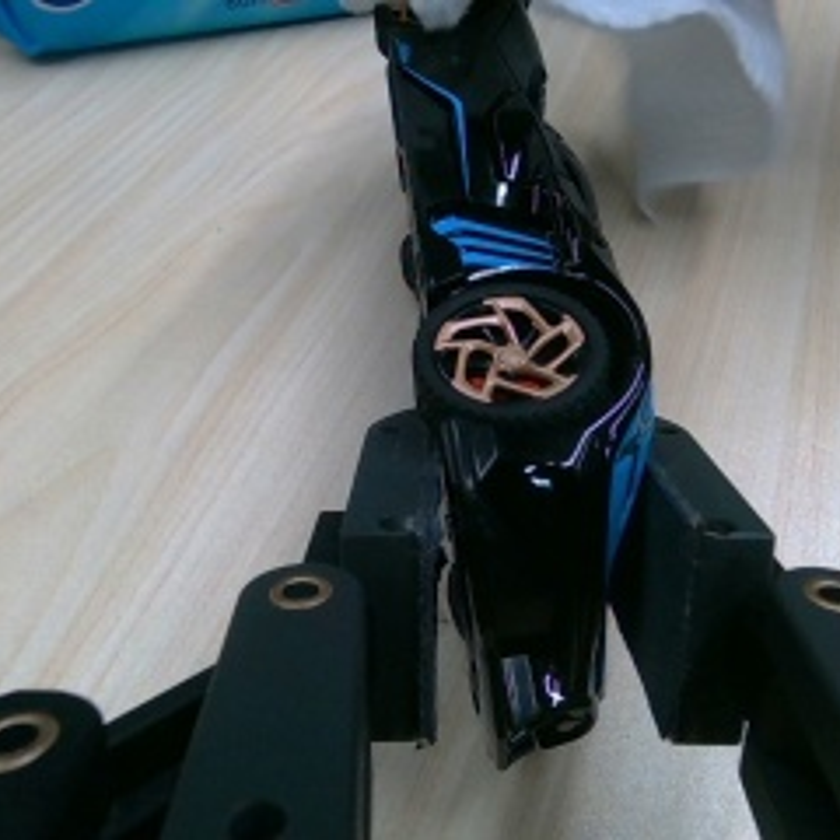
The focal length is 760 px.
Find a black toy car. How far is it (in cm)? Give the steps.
Location: (530, 344)
Edge pixels: (419, 389), (649, 364)
Span in the image = sqrt((649 - 419)**2 + (389 - 364)**2) = 231 px
Physical span ~ 2.2 cm
Distance = focal length * physical span / span in the image = 760 * 2.2 / 231 = 7.2 cm
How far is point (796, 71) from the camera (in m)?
0.25
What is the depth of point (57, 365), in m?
0.17
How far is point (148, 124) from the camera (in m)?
0.24
